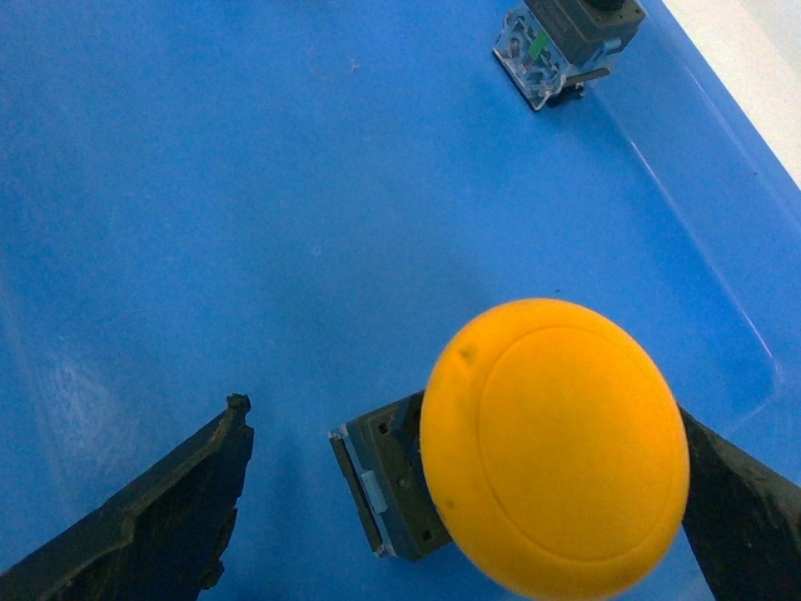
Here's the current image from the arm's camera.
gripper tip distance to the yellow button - 4.2 centimeters
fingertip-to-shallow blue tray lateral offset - left 5.1 centimeters
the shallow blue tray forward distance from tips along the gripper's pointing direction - 6.4 centimeters
